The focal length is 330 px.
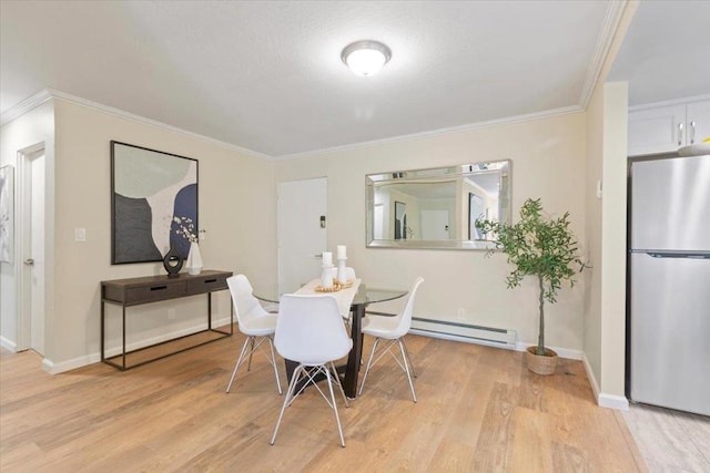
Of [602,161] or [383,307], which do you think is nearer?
[602,161]

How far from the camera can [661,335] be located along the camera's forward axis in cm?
212

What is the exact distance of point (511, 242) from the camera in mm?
2908

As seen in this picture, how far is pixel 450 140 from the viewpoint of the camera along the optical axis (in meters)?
3.68

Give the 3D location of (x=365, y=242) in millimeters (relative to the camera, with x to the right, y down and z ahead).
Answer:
(135, 71, 4227)

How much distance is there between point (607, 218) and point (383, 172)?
2403 millimetres

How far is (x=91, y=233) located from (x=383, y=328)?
277cm

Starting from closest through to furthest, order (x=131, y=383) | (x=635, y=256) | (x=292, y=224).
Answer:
(x=635, y=256) < (x=131, y=383) < (x=292, y=224)

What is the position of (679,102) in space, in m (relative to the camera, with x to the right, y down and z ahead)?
(2.41, -1.00, 2.45)

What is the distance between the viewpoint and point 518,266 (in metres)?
2.88

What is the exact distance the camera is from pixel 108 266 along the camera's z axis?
10.2 ft

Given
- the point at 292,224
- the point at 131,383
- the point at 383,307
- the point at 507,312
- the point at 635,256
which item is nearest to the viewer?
the point at 635,256

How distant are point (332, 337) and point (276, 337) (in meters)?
0.33

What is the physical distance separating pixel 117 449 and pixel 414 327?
9.30ft

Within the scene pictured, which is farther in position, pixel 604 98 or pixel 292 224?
pixel 292 224

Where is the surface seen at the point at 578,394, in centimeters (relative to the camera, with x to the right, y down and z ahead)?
(164, 116, 241)

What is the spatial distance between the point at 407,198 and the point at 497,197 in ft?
3.28

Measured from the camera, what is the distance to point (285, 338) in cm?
188

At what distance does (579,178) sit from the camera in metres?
3.06

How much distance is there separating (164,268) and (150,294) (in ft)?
1.87

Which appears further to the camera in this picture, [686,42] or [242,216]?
[242,216]

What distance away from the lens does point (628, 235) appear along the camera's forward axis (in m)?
2.26

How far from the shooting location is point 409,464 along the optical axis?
5.58ft
